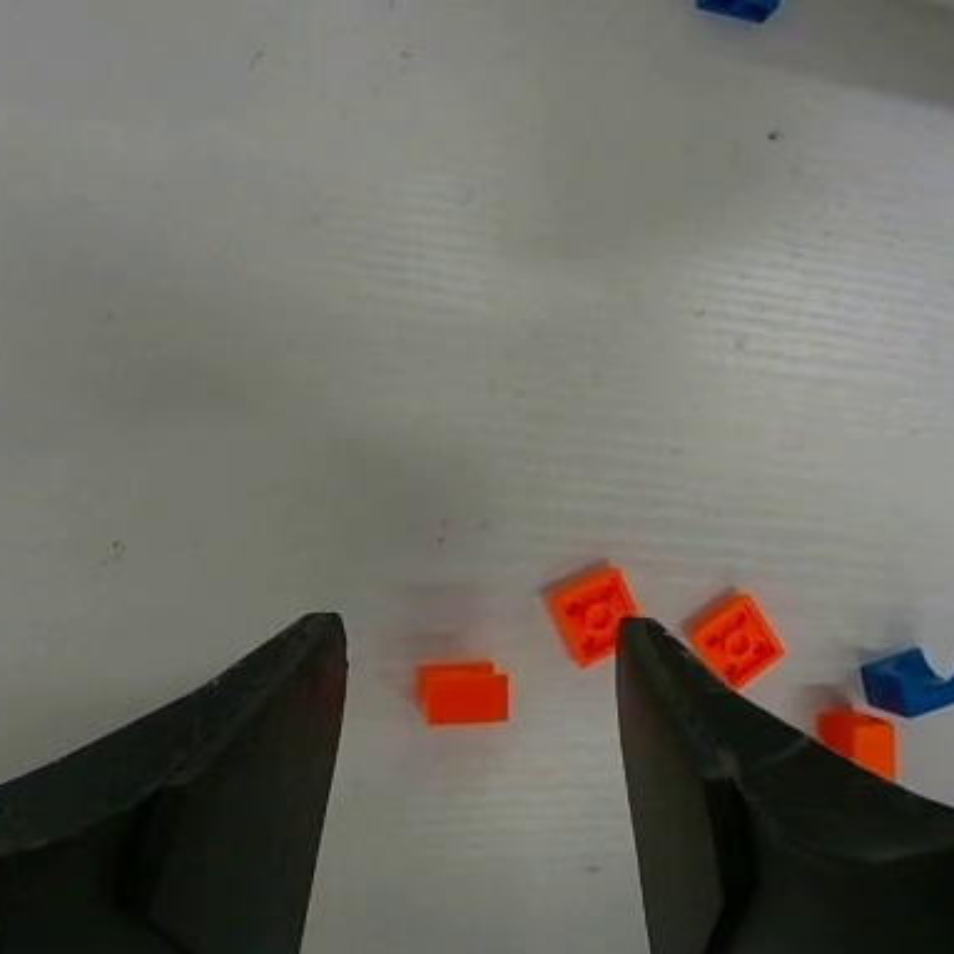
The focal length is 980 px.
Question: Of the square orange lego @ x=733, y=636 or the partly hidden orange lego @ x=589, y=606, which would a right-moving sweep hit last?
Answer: the square orange lego

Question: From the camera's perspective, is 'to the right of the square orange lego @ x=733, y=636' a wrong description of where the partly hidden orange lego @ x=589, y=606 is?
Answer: yes

